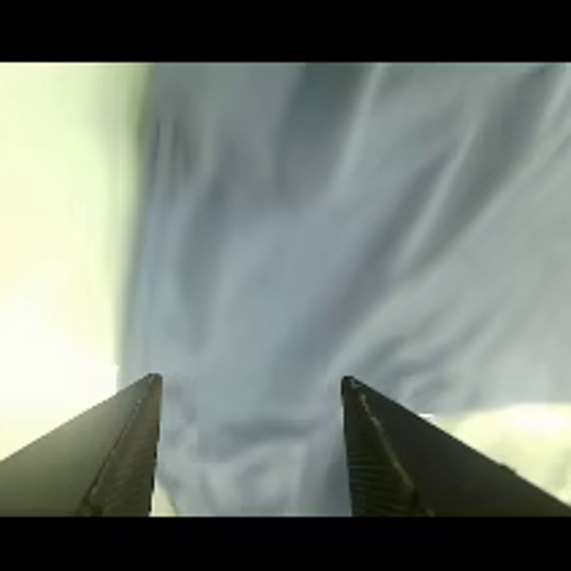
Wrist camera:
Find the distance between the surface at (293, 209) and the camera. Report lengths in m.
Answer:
About 0.273 m
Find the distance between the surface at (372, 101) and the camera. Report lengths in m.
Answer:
About 0.271 m
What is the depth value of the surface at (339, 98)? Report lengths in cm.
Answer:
About 25.9 cm
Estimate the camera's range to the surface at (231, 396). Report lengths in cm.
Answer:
About 31.2 cm
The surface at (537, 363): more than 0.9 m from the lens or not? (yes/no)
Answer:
No
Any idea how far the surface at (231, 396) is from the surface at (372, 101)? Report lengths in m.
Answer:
About 0.149 m
